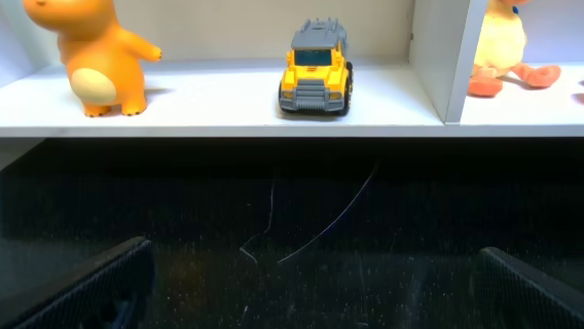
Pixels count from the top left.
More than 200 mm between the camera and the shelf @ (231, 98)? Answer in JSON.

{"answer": true}

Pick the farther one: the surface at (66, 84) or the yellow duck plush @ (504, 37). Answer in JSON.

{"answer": "surface at (66, 84)"}

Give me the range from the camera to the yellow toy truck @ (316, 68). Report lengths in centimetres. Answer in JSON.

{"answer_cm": 28.3}

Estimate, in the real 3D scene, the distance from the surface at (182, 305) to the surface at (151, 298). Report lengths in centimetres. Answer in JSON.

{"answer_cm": 2.8}

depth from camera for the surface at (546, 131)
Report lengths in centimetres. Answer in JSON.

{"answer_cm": 27.2}

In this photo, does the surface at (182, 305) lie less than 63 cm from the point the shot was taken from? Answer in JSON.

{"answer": true}

